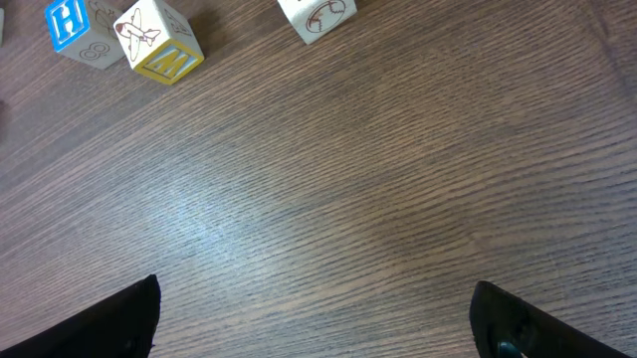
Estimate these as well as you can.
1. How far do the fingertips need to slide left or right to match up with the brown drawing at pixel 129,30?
10.2 cm left
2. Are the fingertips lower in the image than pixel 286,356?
no
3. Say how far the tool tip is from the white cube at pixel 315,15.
roughly 12.7 cm
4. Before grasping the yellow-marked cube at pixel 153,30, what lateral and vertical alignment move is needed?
8.7 cm left and 7.2 cm up
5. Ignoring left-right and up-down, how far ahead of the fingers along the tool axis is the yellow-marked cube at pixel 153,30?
roughly 11.5 cm
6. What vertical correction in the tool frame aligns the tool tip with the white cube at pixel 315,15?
7.8 cm up
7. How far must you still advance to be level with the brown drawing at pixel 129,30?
roughly 11.9 cm
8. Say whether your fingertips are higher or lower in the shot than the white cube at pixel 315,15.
lower
